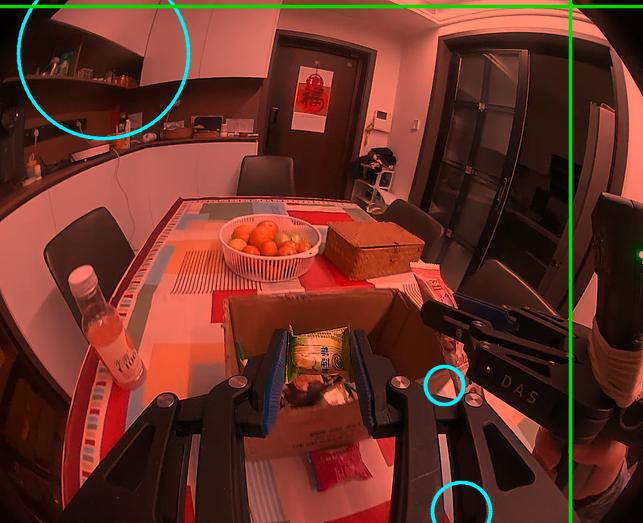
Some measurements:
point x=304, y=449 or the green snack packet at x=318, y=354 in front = The green snack packet at x=318, y=354.
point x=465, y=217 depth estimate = 150.3 cm.
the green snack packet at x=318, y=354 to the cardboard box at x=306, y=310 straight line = 19.5 cm.
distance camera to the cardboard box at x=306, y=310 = 30.5 cm.
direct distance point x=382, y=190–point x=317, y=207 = 128.9 cm.
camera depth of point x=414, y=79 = 160.0 cm.
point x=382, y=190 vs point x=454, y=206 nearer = Point x=454, y=206.
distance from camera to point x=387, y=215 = 105.1 cm.
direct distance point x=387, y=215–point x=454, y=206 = 92.7 cm.
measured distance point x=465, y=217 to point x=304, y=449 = 176.3 cm.
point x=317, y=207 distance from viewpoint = 108.4 cm.
